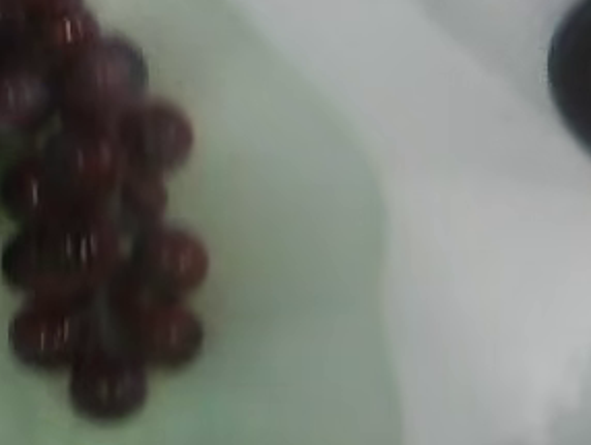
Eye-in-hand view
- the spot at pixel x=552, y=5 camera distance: 12.9in
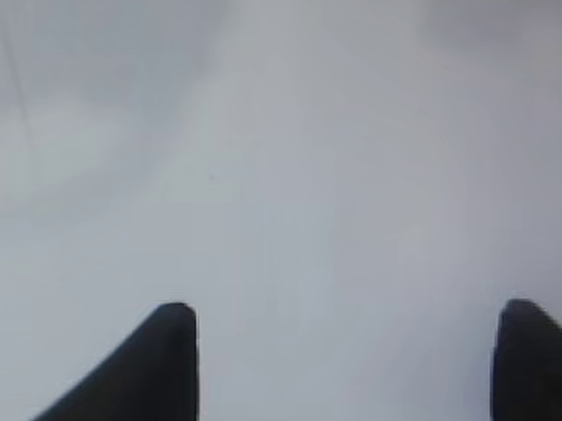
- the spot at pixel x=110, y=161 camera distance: 9.9in
